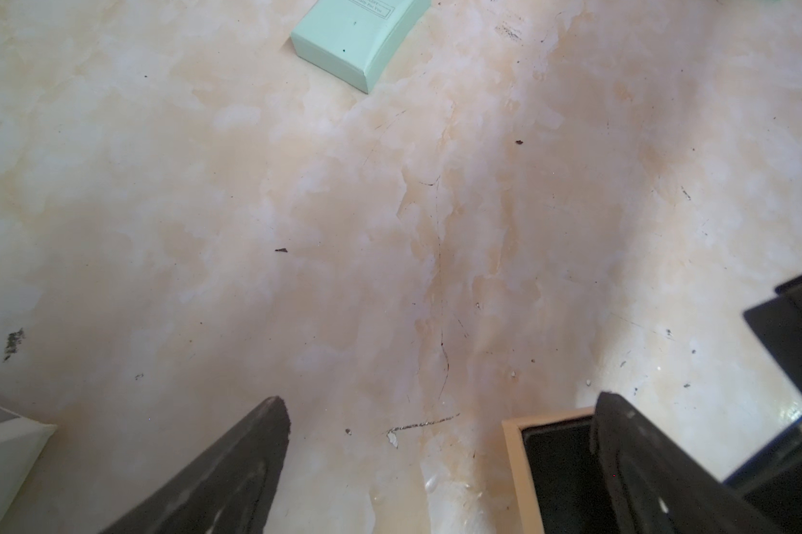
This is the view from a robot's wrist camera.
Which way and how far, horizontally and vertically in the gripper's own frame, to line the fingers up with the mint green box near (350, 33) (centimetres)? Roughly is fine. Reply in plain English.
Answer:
It's 5cm to the left and 10cm up in the gripper's frame.
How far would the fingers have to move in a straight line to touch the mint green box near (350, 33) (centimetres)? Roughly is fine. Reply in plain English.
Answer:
About 19cm.
